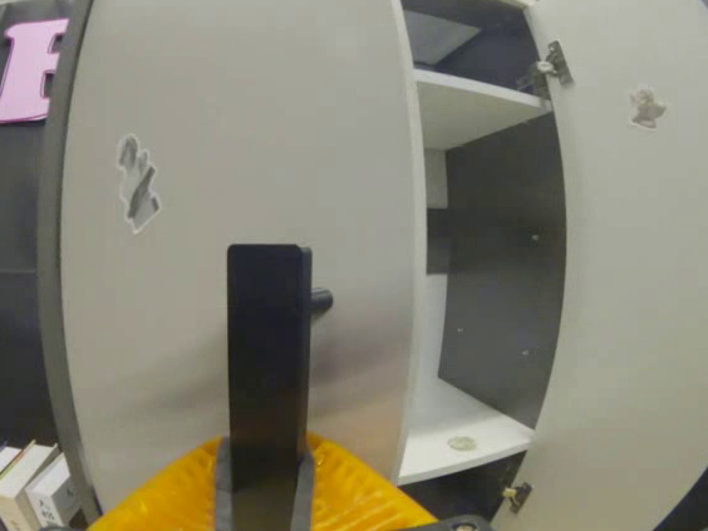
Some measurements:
For my depth test, please say which of point (481, 64) and point (3, 471) is the farther object. Answer: point (481, 64)
Check if the grey shoe cabinet at (472, 106) is closer to camera than point (139, 497). Answer: no
Depth reading at point (37, 37), in millimeters? Answer: approx. 592 millimetres
Tell me which of point (483, 119) and point (286, 382) is more distant from the lens. Answer: point (483, 119)
Camera distance of point (590, 181), in millimeters? Answer: approx. 392 millimetres
